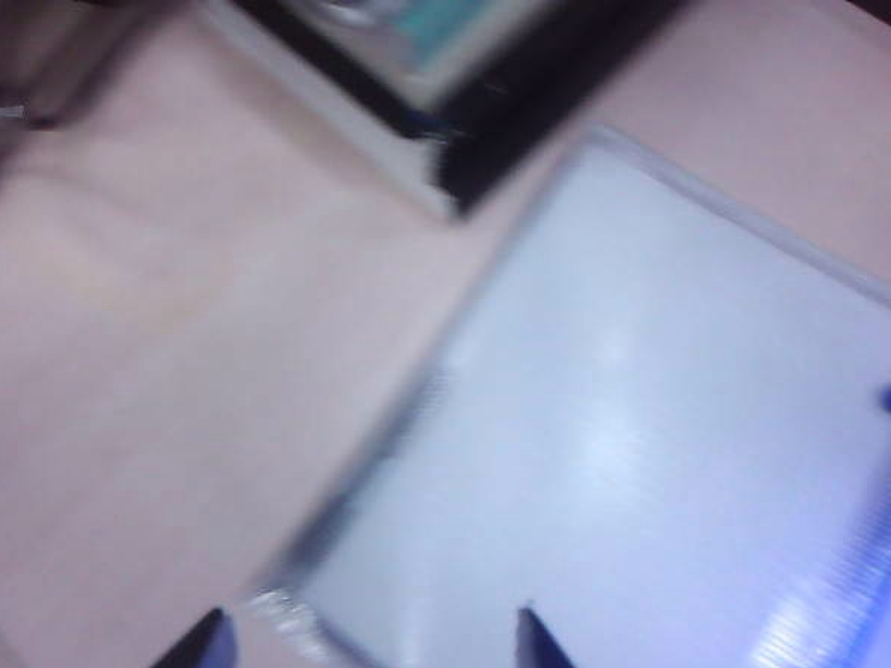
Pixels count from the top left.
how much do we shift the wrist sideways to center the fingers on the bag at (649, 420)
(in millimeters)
Right: 115 mm
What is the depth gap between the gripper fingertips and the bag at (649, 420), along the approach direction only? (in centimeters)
22.3 cm
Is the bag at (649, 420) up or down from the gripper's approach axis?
Down
